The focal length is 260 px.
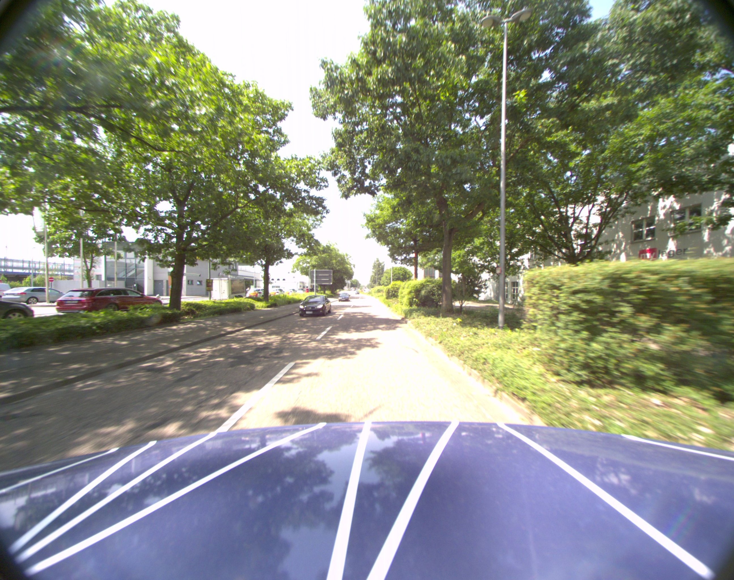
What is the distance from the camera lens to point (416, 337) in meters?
8.96

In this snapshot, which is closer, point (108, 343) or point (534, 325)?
point (534, 325)

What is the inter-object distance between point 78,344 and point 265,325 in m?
6.42

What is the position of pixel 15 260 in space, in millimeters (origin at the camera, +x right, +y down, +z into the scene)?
(-65965, -6091, 48258)

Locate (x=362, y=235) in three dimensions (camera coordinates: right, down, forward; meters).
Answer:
(-0.54, -4.99, 22.46)

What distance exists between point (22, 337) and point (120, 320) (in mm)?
2674

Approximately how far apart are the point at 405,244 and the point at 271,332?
55.7ft

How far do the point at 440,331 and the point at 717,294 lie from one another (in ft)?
19.5

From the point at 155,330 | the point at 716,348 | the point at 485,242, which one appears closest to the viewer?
the point at 716,348

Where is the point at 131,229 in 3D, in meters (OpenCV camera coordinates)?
(-9.89, -2.63, 10.77)

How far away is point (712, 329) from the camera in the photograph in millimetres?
2449

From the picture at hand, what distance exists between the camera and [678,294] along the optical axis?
2452mm

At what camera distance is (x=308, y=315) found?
16.2m

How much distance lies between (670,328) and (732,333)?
1.51 ft

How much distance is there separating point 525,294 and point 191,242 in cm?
1441

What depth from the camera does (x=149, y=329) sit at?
9.95 meters

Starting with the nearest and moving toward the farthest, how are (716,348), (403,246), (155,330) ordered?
(716,348) < (155,330) < (403,246)

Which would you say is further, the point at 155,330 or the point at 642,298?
the point at 155,330

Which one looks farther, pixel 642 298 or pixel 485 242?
pixel 485 242

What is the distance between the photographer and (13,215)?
1188cm

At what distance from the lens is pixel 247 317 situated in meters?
15.0

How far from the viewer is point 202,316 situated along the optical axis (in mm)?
14735

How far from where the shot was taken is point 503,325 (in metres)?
8.22
